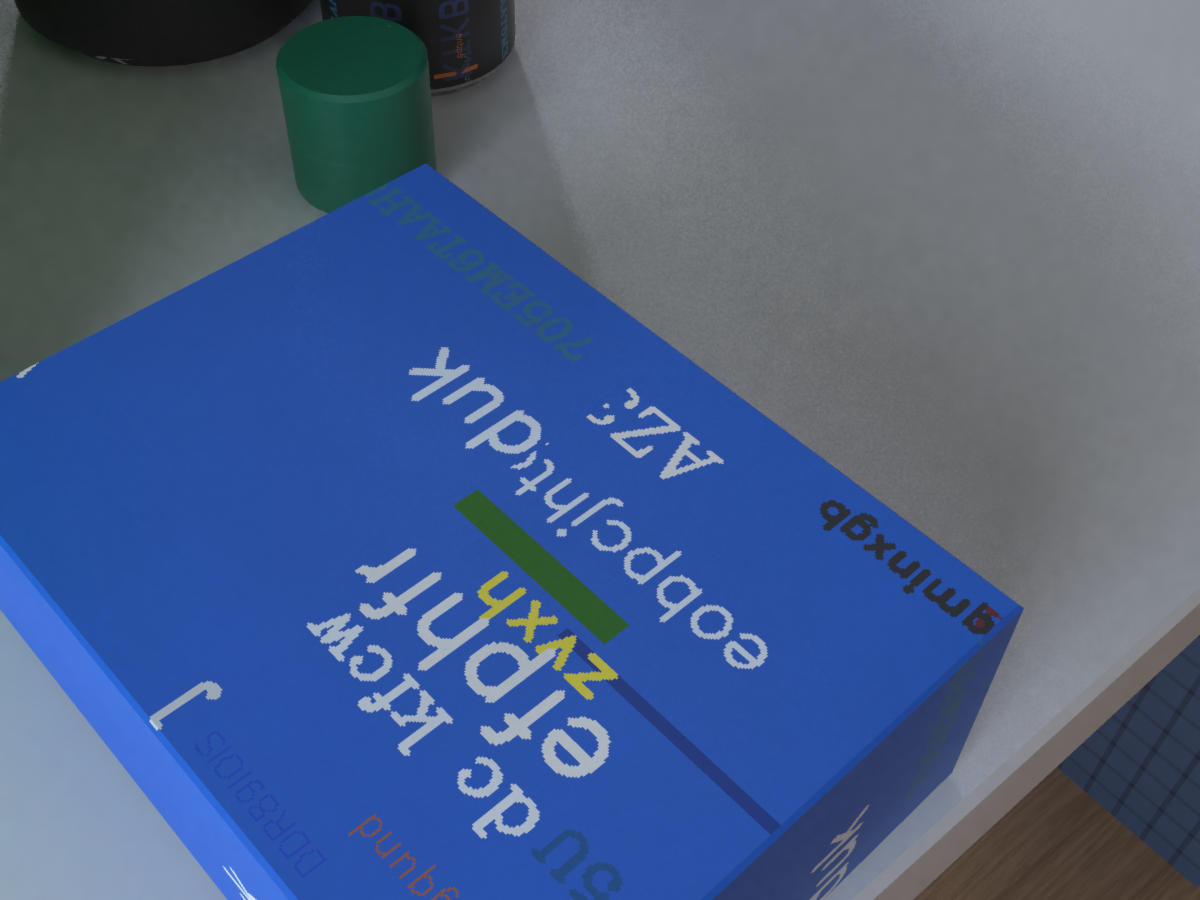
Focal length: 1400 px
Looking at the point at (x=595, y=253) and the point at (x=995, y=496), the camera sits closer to the point at (x=995, y=496).
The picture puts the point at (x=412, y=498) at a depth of 22.3 centimeters.
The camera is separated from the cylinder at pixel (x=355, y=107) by 32.3 centimeters.
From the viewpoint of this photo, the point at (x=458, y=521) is 22.0 centimeters away.
